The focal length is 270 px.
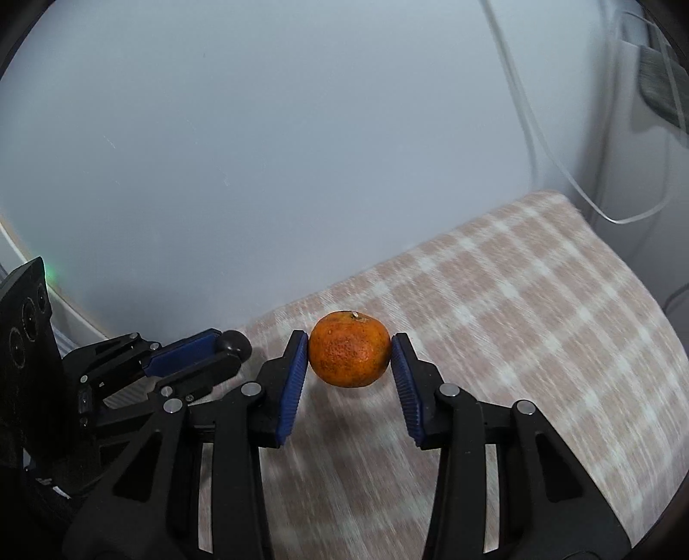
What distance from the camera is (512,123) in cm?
15.3

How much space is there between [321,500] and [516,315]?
0.519 feet

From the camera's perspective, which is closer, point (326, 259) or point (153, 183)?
point (153, 183)

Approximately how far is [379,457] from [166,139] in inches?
7.84

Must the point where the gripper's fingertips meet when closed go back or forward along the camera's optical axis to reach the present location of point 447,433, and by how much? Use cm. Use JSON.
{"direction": "back", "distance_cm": 6.7}

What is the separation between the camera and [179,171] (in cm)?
11.5

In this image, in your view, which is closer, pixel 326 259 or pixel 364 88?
pixel 364 88

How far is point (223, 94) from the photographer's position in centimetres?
9.8

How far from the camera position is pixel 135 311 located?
0.159 metres

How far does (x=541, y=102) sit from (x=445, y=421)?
245 millimetres

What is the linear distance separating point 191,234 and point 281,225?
0.058 metres

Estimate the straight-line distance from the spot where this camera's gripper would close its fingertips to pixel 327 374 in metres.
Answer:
0.026

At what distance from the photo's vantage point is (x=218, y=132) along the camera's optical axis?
0.361 ft

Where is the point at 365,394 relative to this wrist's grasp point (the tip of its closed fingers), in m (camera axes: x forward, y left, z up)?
(0.011, -0.009, -0.033)

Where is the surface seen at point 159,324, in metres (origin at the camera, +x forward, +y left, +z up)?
(0.175, 0.153, -0.043)

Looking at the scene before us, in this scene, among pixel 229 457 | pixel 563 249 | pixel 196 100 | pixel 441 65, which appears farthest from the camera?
pixel 563 249

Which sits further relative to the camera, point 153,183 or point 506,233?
point 506,233

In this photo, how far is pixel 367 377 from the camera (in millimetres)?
106

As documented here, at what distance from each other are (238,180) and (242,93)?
1.92 inches

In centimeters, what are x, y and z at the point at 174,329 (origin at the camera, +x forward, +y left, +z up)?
(18.2, 14.3, -4.7)

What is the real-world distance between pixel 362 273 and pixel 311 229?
0.056 m

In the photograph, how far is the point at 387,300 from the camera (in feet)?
0.586

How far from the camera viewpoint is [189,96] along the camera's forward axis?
92mm

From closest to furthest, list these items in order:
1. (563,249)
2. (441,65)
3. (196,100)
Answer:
1. (196,100)
2. (441,65)
3. (563,249)

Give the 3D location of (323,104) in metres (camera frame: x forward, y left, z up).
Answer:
(0.118, 0.012, 0.088)

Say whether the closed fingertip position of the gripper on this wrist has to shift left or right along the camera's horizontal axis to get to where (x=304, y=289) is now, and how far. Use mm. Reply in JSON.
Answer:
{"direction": "left", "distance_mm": 33}

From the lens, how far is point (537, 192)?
0.669 ft
